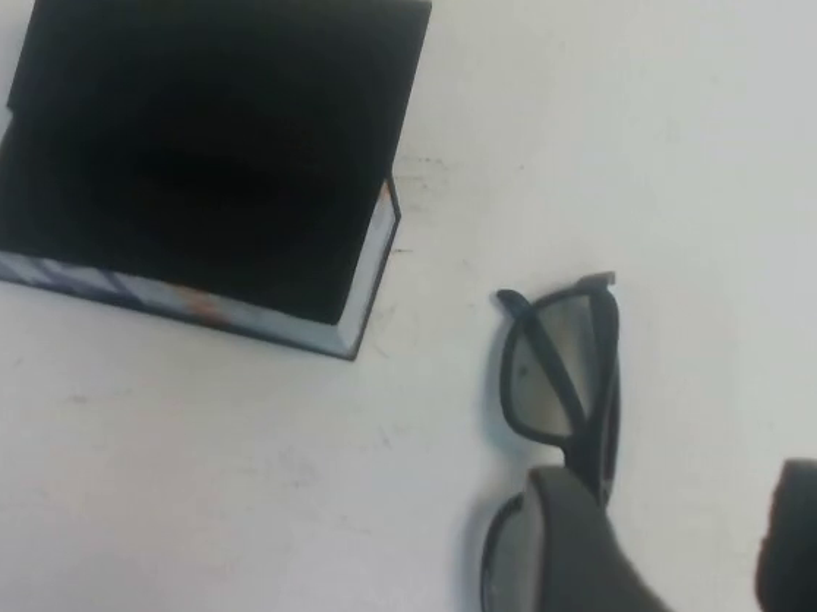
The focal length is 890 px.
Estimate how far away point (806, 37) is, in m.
0.362
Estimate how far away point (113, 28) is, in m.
0.359
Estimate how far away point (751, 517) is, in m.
0.308
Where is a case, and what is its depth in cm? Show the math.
Position in the image: (195, 163)
Edges: (10, 93), (393, 182)
Span in the image = sqrt((393 - 10)^2 + (182 - 93)^2) = 393 px
Actual span ≈ 16.1 cm
Depth = focal length * actual span / span in the image = 890 * 16.1 / 393 = 36.5 cm
